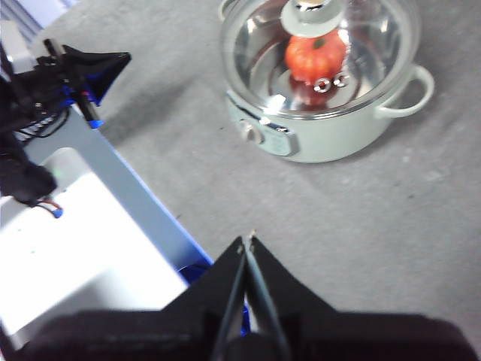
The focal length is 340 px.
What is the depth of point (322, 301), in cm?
8.3
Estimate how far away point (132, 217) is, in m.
0.525
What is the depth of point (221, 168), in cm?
53.1
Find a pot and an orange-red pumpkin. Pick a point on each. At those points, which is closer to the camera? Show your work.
Pot: at (322, 136), depth ~ 40.9 cm
Orange-red pumpkin: at (316, 56), depth ~ 45.2 cm
Compare the depths: 40.9 < 45.2
Answer: pot
